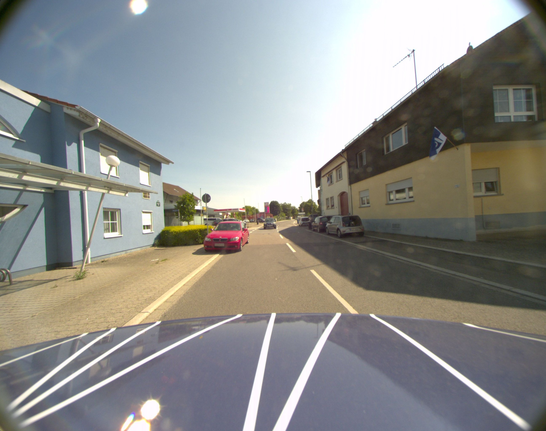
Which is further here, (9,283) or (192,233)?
(192,233)

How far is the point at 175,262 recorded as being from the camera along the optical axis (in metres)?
7.50

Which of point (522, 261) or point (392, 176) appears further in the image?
point (392, 176)

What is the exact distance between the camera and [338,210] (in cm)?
2080

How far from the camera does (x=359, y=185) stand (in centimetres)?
1609

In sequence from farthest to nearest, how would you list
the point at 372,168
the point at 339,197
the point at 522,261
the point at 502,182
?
the point at 339,197 > the point at 372,168 > the point at 502,182 > the point at 522,261

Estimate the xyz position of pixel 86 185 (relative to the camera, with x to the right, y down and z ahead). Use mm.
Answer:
(-4498, -764, 4600)

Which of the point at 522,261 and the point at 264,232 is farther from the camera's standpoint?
the point at 264,232

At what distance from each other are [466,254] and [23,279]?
14397 millimetres

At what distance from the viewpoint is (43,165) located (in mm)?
6506

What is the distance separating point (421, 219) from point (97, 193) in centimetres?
1393

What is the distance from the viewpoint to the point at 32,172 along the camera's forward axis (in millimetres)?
3349

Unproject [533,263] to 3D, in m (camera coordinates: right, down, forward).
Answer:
(7.10, 1.26, 5.26)

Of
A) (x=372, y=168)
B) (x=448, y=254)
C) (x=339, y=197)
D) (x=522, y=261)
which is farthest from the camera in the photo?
(x=339, y=197)

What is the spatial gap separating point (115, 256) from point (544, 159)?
2075 centimetres

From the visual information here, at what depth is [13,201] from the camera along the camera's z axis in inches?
224

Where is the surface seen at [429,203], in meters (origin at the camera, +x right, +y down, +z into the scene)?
(7.90, -0.73, 9.76)

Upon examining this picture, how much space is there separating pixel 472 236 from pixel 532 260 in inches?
108

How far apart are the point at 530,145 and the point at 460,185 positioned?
141 inches

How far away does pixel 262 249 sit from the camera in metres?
10.5

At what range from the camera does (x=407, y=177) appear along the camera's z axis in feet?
36.3

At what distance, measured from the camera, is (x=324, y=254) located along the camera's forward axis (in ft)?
28.0

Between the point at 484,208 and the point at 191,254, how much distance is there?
14471mm
